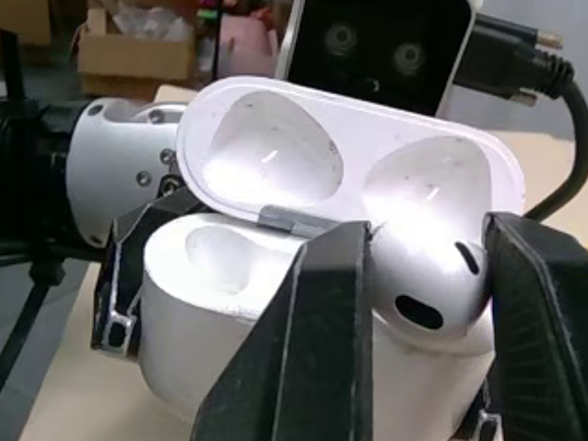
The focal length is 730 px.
Could you estimate how far point 373,39 is from the camera? Report lengths in m. Number only.
0.180
How far is point 493,221 from me, looking through this camera? Report lengths in m. Number only.
0.096
From the camera's point of view, is point 375,276 more than 0.17 metres away? Yes or no?
No
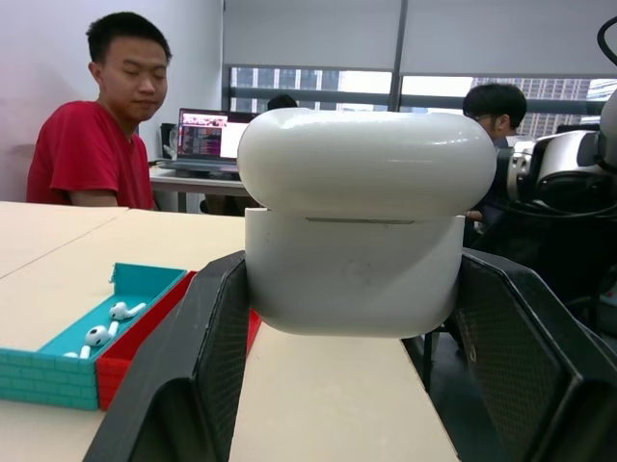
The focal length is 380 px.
Could you estimate how far the red shirt seen at 88,145 is from the camera? Report lengths in m. Number only.
0.863
How far is the open laptop seen at 214,137 from me, looking through this camera? Report lengths in m. Number only.
1.423
From the camera's point of view, is point 299,143 more than 0.1 metres away? Yes or no?
No
